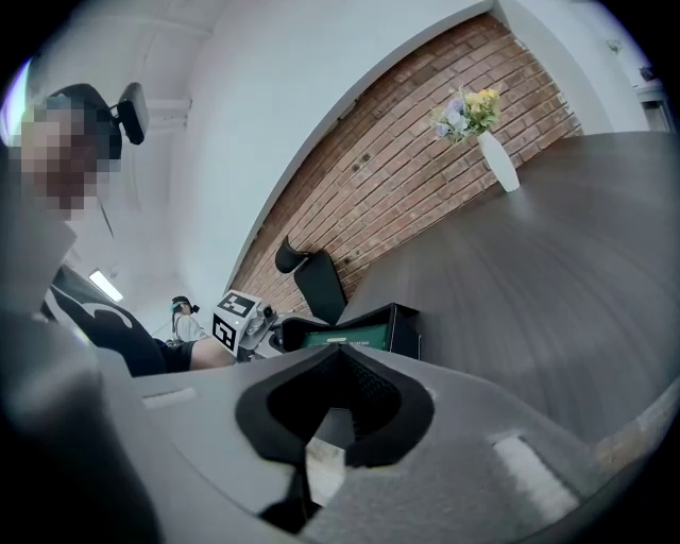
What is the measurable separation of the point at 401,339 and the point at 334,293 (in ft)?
2.197

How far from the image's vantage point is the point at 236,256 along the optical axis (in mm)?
1224

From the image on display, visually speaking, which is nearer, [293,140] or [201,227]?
[293,140]

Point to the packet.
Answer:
(338,341)

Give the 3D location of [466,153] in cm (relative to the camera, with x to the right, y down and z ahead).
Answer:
(50.6, -46.0, 47.2)

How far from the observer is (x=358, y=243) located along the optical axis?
0.871 m

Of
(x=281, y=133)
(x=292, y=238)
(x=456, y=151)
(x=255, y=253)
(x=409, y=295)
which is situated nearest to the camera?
(x=409, y=295)

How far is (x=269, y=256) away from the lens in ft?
4.038

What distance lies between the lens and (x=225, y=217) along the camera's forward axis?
1056mm

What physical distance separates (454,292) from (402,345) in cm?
17.0

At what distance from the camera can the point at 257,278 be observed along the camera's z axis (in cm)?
145.4

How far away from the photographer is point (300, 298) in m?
1.311

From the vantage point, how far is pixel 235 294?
0.251m

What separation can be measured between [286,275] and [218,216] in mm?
759

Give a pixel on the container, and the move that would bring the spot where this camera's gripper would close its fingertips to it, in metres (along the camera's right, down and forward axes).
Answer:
(403,324), offset (0.094, 0.029, 0.106)

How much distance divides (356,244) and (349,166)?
15.99 inches

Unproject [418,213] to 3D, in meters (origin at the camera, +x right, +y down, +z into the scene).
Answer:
(0.346, -0.245, 0.674)

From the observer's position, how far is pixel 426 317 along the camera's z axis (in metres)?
0.276

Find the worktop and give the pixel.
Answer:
[531, 267]

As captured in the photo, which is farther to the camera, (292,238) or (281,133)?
(292,238)
